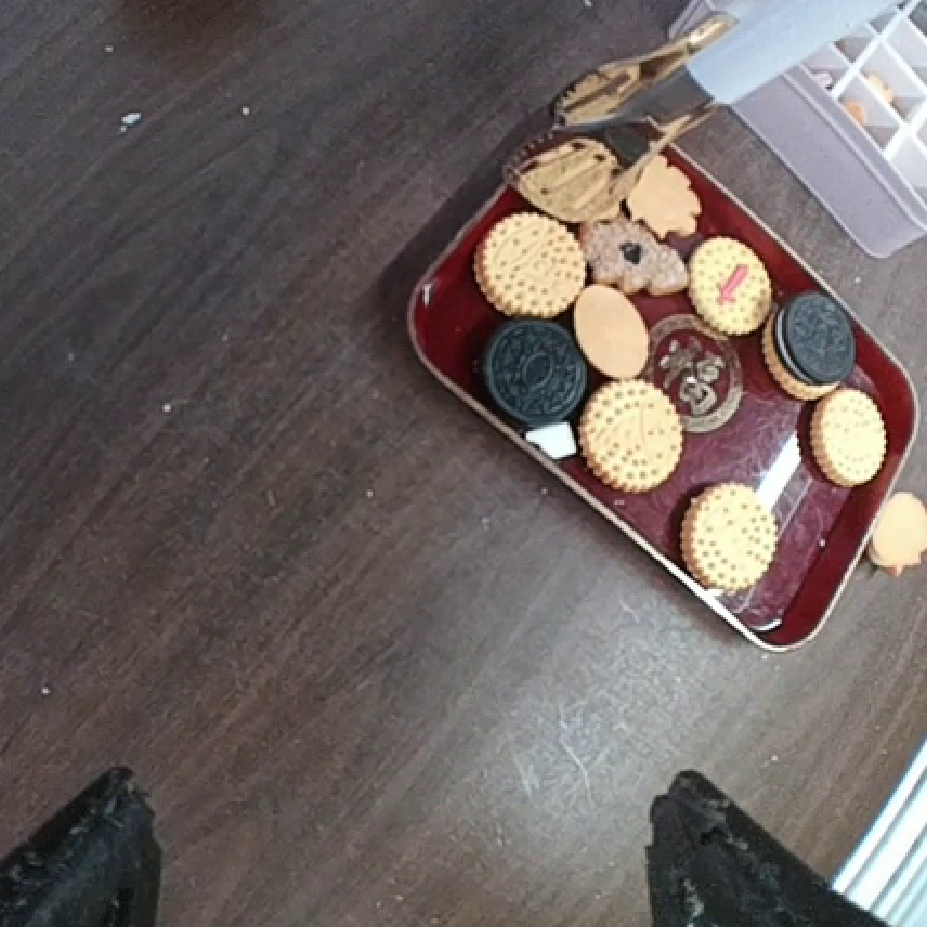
Q: Suppose a hand presses on the camera-view left side of the brown cookie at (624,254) and shoves it sideways; will the brown cookie go toward the gripper or away from the gripper?
A: Away from the gripper.
Q: If the image is split into two equal columns numbered 0 and 1 from the right, which holds the brown cookie, column 0 or column 1?
A: Column 0.
